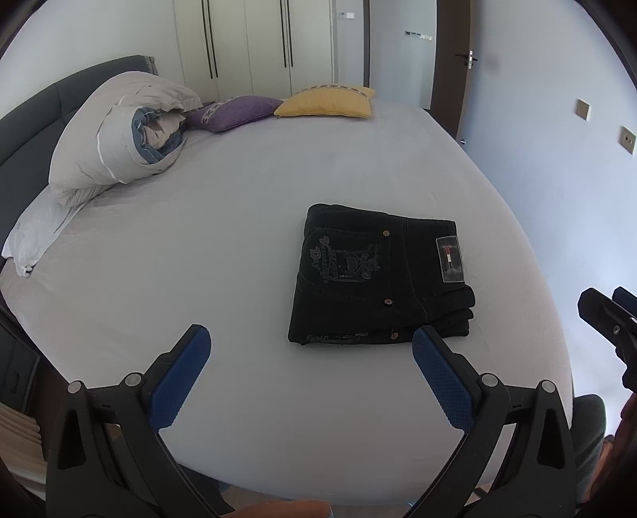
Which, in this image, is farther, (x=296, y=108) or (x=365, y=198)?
(x=296, y=108)

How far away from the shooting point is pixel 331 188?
55.5 cm

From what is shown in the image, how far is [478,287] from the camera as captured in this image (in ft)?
1.137

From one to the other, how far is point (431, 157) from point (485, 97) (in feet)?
6.174

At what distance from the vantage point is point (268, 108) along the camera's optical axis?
0.991 meters

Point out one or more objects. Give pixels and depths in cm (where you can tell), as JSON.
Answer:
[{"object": "rolled duvet", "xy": [120, 136], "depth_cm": 51.5}, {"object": "pale grey bed", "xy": [219, 247]}, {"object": "purple cushion", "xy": [235, 112]}, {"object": "white pillow", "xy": [36, 235]}, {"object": "yellow cushion", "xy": [327, 104], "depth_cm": 94.1}]

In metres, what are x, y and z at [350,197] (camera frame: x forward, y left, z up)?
(0.527, -0.084, 0.139)

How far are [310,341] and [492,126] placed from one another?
2.386 m

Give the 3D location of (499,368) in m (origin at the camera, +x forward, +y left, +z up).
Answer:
(0.252, -0.263, -0.151)

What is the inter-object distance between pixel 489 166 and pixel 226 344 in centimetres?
241.8

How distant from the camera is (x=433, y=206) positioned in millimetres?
487

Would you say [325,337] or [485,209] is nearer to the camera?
[325,337]

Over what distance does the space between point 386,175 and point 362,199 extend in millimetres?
136

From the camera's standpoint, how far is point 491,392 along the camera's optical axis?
64 millimetres

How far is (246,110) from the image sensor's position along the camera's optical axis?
0.948 metres

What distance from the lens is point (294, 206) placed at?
1.718ft

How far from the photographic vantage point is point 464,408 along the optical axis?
0.224 feet

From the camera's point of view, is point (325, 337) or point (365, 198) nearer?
point (325, 337)
